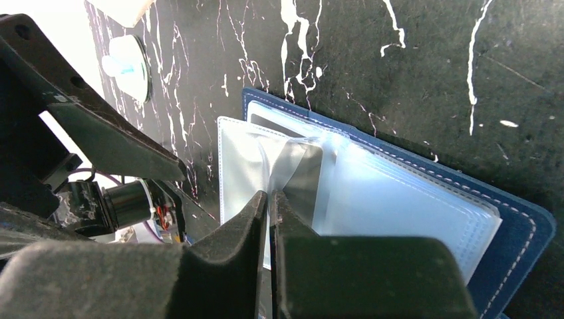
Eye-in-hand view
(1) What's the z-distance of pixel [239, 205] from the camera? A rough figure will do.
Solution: About 6 inches.
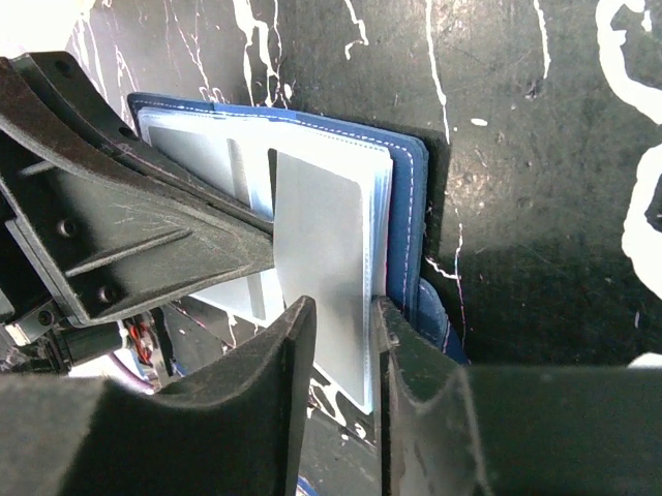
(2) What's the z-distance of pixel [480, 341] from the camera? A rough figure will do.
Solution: About 5 inches.
